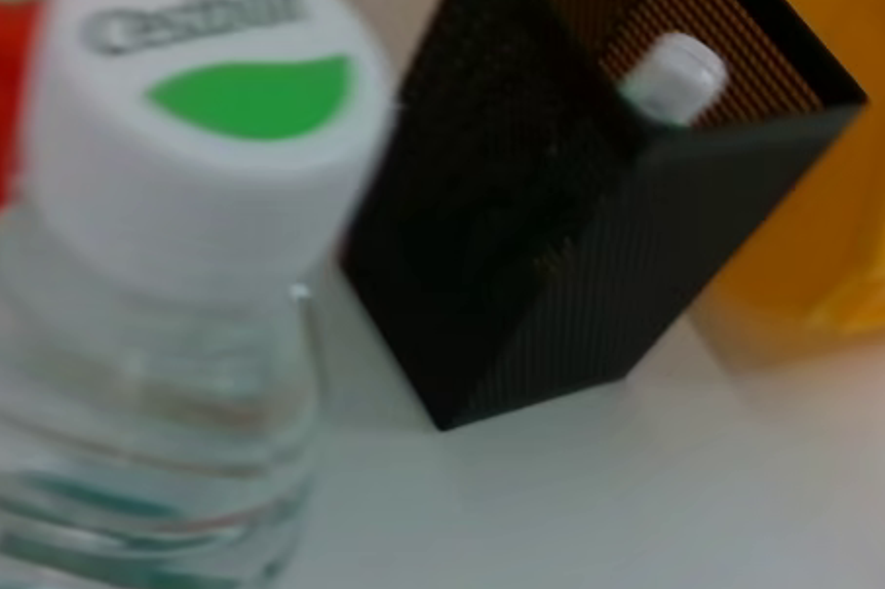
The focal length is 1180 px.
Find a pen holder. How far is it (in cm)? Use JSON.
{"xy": [538, 233], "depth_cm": 27.4}
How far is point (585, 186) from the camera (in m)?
0.259
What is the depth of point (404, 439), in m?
0.320
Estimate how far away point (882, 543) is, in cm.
35.7
